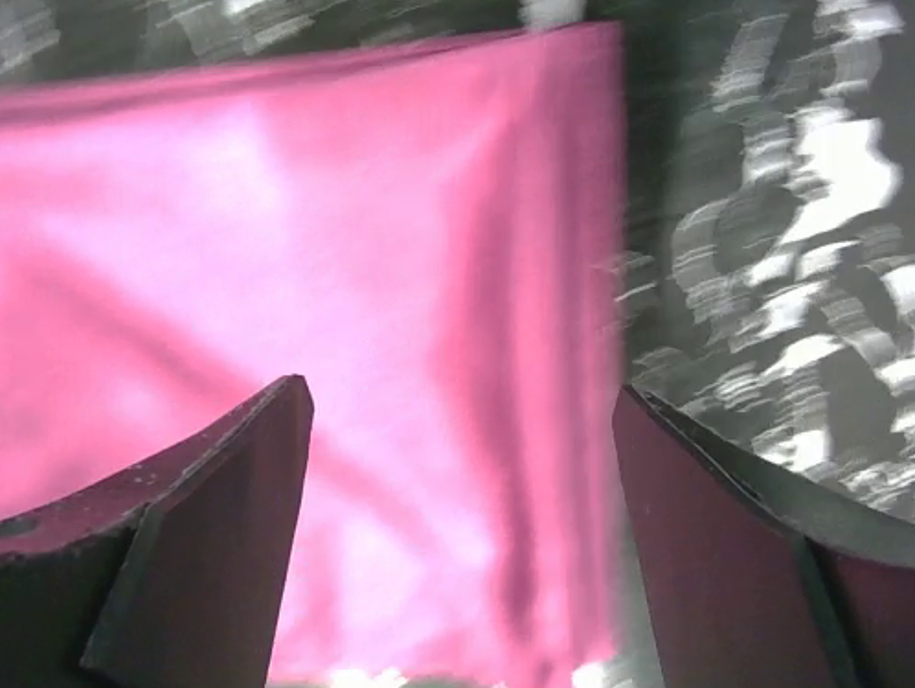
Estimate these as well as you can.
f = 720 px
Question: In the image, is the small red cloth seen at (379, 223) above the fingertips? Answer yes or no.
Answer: Yes.

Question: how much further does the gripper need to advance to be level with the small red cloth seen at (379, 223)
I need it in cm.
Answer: 10.2cm.

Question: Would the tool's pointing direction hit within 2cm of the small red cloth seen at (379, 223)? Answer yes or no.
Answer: No.

